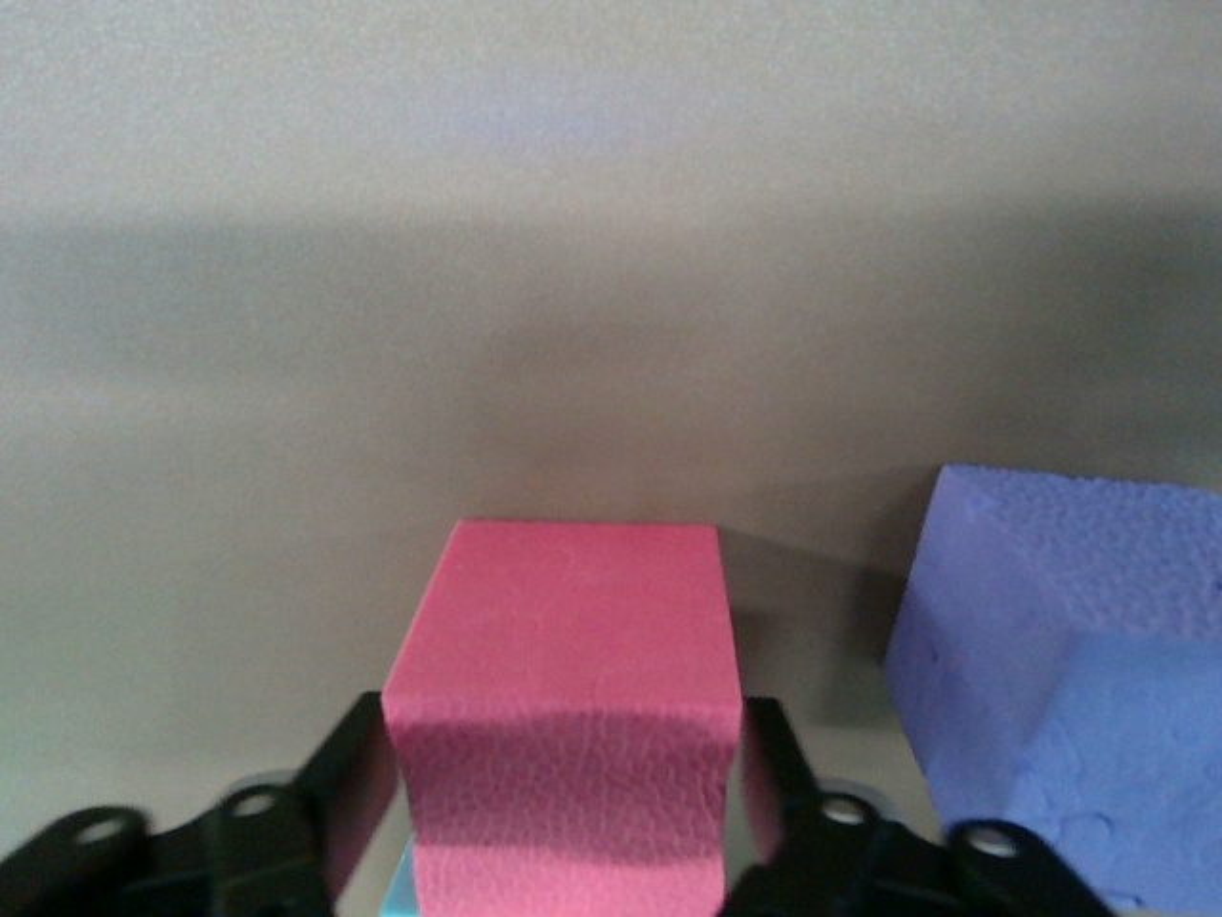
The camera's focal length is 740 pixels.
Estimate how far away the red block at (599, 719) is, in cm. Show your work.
Real size ≈ 5.9 cm
Endpoints: (386, 719), (739, 719)
Apparent size = 739 − 386 = 353 px
Depth = focal length × real size ÷ apparent size = 740 × 5.9 ÷ 353 = 12.4 cm
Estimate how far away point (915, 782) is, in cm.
19.7
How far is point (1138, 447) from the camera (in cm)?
15.3
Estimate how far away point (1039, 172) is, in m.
0.132
